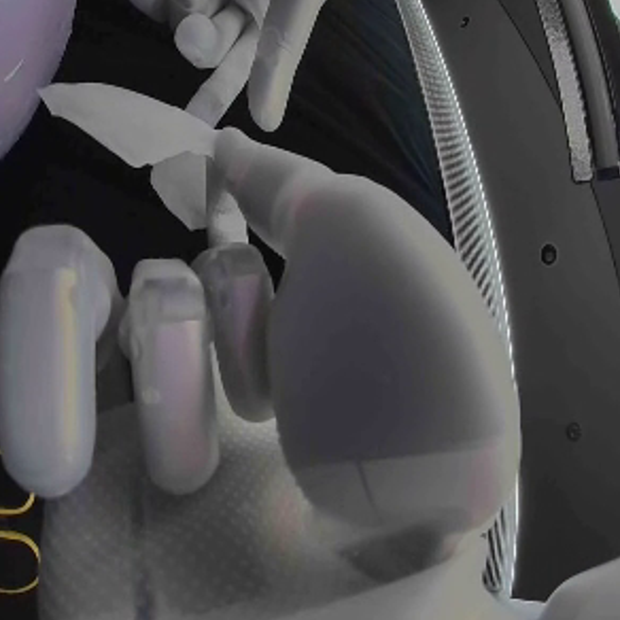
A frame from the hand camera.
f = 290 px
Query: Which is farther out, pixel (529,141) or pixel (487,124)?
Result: Looks like pixel (487,124).
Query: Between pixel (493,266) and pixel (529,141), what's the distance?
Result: Just about 0.55 m.
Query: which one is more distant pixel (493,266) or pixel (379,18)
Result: Pixel (379,18) is deeper.
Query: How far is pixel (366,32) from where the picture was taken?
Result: Its depth is about 1.39 m.
